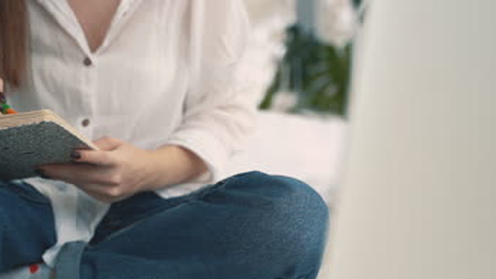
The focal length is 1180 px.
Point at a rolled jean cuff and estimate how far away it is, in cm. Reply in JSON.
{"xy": [68, 269], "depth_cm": 204.0}
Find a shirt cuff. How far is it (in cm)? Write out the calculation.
Pixel: (203, 153)
Edges: (183, 131), (223, 176)
Apparent span = √((223 − 183)² + (176 − 131)²) = 60 px
Actual span ≈ 11.4 cm
Depth = focal length × actual span / apparent span = 1180 × 11.4 / 60 = 224.2 cm
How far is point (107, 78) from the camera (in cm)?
224.6
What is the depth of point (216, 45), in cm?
232.8
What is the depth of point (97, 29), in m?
2.284
